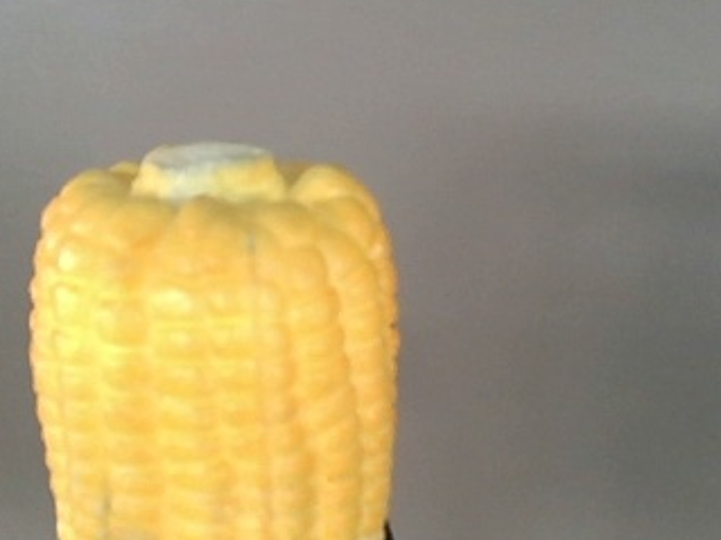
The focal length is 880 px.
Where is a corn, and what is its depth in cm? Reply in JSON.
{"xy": [213, 290], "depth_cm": 11.1}
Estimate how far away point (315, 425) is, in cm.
11.7
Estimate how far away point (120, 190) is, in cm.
12.4
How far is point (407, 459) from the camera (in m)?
0.376
